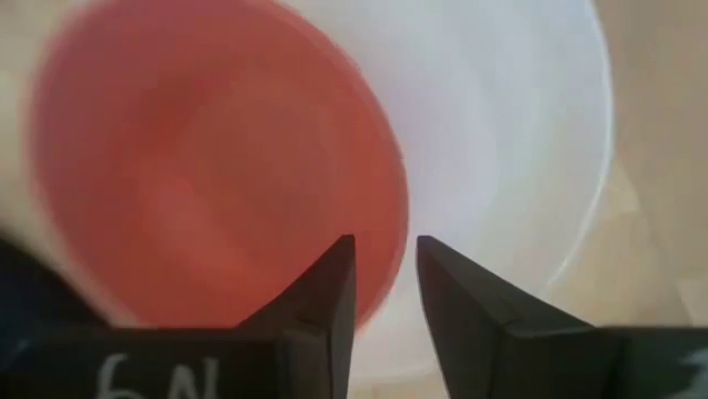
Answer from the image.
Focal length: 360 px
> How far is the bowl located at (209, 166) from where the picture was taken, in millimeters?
192
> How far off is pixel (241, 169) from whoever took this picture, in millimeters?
191
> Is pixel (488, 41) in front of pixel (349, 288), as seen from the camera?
no
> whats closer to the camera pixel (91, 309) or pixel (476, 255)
pixel (476, 255)
